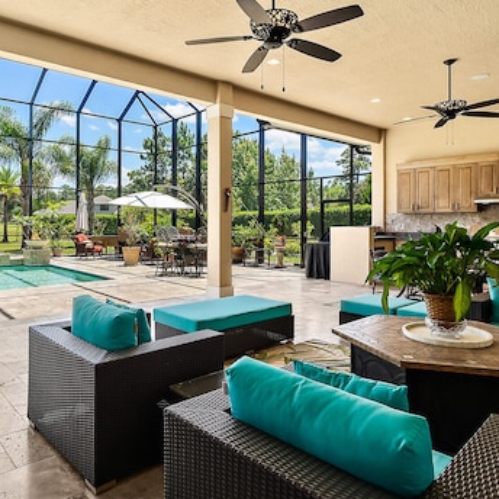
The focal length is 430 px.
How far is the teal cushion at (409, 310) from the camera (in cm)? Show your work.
Opposite edges: (396, 311), (426, 310)
Real size ≈ 25.3 cm
Size in pixels = √((426 − 396)² + (311 − 310)²) = 30 px
Depth = focal length × real size ÷ size in pixels = 430 × 25.3 ÷ 30 = 362.6 cm
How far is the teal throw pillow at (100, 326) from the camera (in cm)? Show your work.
Opposite edges: (71, 313), (137, 336)
Real size ≈ 34.4 cm
Size in pixels = √((137 − 71)² + (336 − 313)²) = 70 px
Depth = focal length × real size ÷ size in pixels = 430 × 34.4 ÷ 70 = 211.3 cm
